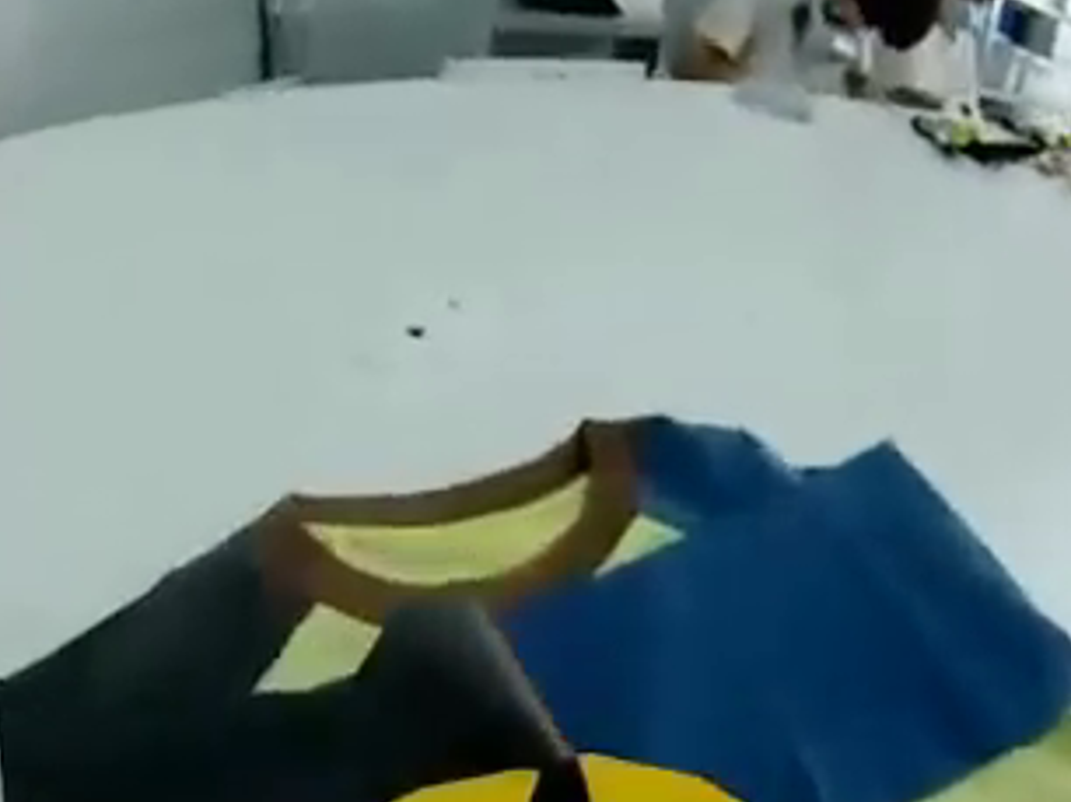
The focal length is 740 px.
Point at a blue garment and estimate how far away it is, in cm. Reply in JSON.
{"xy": [827, 653], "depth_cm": 21.8}
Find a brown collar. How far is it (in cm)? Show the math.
Position in the image: (593, 453)
Endpoints: (279, 577), (636, 490)
Size in pixels = √((636 − 279)² + (577 − 490)²) = 367 px
Physical size ≈ 13.0 cm
Distance = focal length × physical size / size in pixels = 740 × 13.0 / 367 = 26.2 cm
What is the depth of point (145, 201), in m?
0.492
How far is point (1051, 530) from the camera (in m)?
0.282
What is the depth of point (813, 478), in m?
0.279
